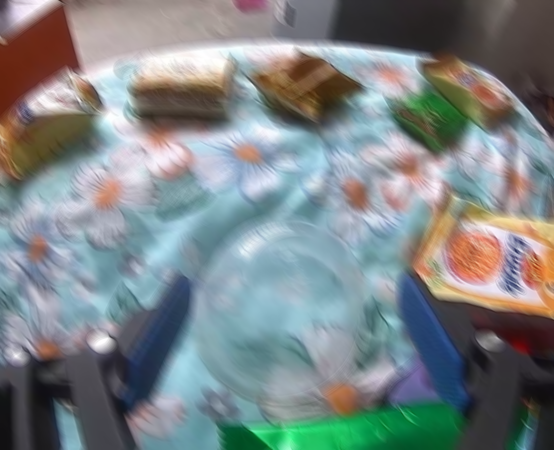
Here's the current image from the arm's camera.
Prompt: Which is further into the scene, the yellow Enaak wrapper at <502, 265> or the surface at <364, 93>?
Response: surface at <364, 93>

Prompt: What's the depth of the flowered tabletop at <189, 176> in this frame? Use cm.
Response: 18.9

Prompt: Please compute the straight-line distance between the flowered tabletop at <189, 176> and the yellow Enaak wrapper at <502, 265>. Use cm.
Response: 19.0

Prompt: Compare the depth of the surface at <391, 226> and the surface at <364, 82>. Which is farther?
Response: surface at <364, 82>

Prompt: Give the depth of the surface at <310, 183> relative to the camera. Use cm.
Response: 19.7

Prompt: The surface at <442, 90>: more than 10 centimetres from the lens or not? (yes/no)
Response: yes

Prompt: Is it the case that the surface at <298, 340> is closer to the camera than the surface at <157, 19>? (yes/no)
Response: yes

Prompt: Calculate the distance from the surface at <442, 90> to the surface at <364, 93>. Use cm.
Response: 9.3

